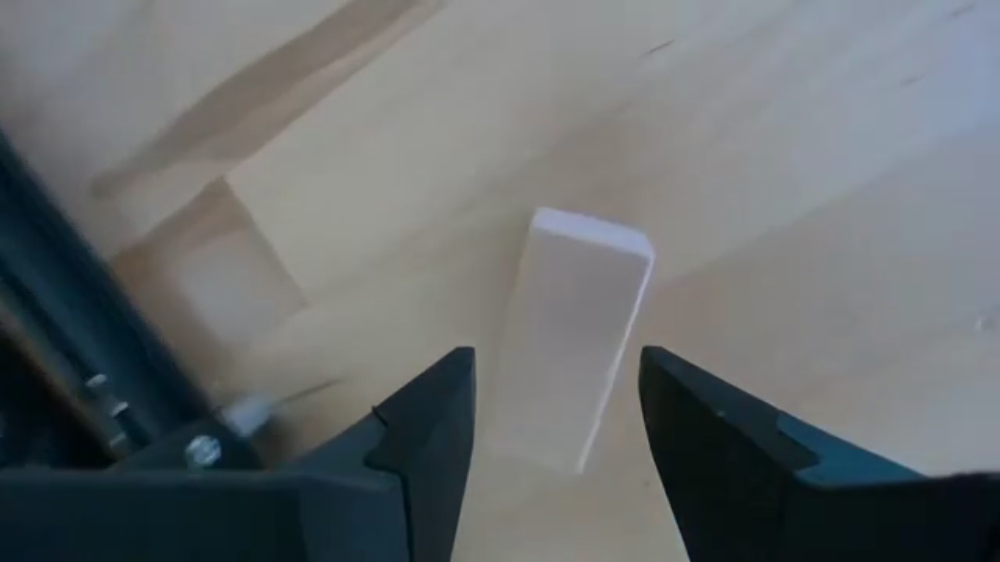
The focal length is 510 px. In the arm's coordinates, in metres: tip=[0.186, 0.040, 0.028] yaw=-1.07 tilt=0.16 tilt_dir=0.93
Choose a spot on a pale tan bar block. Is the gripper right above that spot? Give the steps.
Pale tan bar block: pixel (571, 331)
Spot straight below the gripper: (549, 327)
Gap right in the image ≈ 0.006 m
Gap up in the image ≈ -0.001 m
Image right, in the arm's axes = (cos(yaw), sin(yaw)) = (cos(-1.07), sin(-1.07)) = (0.480, -0.877)
Image up, in the arm's axes = (-sin(yaw), cos(yaw)) = (0.877, 0.480)
Move = gap right · image right + gap up · image up = 0.006 · (0.480, -0.877) + (-0.001) · (0.877, 0.480) = (0.002, -0.006) m
New position = tip + move = (0.186, 0.040) + (0.002, -0.006) = (0.188, 0.034) m
Distance to move = √(0.002² + (-0.006)²) = 0.006 m
Lined up (within 0.02 m)? 0.006 < 0.02, so yes
